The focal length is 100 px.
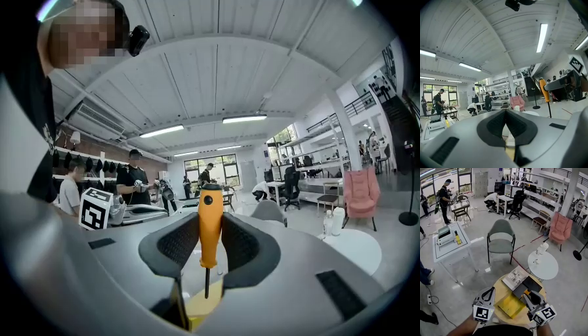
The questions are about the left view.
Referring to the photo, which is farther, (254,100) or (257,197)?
(257,197)

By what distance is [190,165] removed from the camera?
4736mm

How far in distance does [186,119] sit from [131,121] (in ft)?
5.11

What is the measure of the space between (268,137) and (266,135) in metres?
0.09

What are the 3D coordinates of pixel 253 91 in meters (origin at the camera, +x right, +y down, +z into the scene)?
(0.957, -1.618, 1.798)

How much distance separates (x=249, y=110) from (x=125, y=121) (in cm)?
334.6

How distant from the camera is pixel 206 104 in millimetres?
2148

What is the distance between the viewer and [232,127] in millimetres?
3451

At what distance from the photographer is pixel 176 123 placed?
2.65 m

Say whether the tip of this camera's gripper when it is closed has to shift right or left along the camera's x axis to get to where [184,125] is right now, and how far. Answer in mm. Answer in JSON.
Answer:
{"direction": "left", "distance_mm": 699}

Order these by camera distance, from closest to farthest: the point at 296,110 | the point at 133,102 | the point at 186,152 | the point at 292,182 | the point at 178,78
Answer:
1. the point at 178,78
2. the point at 133,102
3. the point at 292,182
4. the point at 296,110
5. the point at 186,152

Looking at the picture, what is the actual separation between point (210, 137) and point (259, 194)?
297.8 cm

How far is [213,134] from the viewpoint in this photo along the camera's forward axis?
12.881 feet

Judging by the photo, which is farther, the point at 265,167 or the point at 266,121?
the point at 265,167

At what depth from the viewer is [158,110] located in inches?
81.18

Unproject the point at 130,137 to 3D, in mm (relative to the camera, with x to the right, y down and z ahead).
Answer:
(-2564, -860, 2634)

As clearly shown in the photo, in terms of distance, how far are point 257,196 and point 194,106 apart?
342.6 centimetres

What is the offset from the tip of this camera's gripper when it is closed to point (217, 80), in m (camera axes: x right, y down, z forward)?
(0.130, -1.602, 1.391)

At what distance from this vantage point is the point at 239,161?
4.96m

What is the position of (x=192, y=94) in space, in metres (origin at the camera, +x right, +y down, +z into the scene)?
(-0.365, -1.459, 1.804)

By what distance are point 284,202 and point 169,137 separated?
4.47 m

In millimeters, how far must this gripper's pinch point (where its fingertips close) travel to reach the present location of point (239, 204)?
4050

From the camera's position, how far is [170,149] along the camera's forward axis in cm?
457.3

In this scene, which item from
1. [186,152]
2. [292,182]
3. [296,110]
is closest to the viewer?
[292,182]

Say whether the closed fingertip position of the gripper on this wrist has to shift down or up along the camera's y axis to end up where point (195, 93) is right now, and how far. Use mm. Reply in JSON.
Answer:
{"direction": "up", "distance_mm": 1524}

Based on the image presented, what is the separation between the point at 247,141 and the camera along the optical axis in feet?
15.00

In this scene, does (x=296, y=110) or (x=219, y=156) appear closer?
(x=296, y=110)
